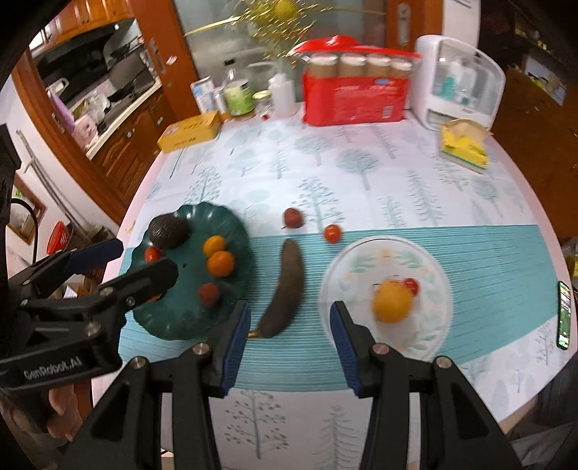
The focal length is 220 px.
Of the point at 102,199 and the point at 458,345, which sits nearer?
the point at 458,345

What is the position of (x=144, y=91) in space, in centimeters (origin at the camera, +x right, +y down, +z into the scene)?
(-123.9, -134.0, 120.4)

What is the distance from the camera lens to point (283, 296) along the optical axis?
0.26 metres

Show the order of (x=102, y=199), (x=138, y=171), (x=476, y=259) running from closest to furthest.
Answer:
(x=476, y=259) → (x=102, y=199) → (x=138, y=171)

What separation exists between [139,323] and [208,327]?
0.410 ft

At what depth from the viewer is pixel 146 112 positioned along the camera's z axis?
3.895 ft

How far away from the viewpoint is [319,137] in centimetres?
46.3

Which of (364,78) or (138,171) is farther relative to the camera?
(138,171)

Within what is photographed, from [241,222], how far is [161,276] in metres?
0.24

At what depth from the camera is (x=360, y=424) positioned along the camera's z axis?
0.20 metres

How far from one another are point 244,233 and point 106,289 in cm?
25.7

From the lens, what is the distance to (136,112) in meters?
1.09

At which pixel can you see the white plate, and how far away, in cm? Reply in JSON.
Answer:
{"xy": [439, 318], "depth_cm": 24.7}

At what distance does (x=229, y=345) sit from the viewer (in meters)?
0.08

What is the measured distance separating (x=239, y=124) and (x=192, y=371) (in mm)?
634

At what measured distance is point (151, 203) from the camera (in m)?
0.43

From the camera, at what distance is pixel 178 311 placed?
290 millimetres

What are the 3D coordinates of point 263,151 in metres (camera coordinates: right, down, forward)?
(-0.060, -0.218, 0.457)
